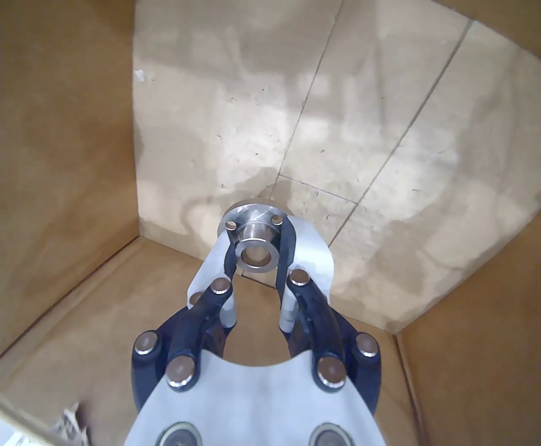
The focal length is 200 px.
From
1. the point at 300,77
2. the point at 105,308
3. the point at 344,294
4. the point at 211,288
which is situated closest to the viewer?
the point at 211,288

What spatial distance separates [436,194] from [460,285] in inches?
3.51

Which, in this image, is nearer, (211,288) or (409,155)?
(211,288)

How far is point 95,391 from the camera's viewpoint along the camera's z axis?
116mm

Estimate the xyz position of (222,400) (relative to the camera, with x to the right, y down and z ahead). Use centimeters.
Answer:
(-1.2, 5.0, 5.7)

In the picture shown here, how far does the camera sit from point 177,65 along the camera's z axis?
0.127 m

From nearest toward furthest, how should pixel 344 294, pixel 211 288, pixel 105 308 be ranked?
pixel 211 288 < pixel 105 308 < pixel 344 294

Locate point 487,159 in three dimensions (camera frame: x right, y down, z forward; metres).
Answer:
(0.137, -0.040, 0.116)

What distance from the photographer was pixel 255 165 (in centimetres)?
15.2

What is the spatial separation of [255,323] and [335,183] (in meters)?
0.139

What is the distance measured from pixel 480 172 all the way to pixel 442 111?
48 millimetres

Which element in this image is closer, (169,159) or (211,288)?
(211,288)

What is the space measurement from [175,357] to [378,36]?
0.168 meters

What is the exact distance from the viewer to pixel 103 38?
0.104 m

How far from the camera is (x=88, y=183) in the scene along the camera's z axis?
135mm

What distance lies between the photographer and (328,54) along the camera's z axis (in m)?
0.108

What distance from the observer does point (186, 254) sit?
0.216 m

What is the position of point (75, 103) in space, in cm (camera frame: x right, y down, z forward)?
(-10.6, -6.8, 10.6)

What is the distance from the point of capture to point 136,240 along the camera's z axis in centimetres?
20.8

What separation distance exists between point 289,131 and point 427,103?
0.081 metres

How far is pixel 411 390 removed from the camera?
0.536ft

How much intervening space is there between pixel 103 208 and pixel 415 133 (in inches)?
8.81
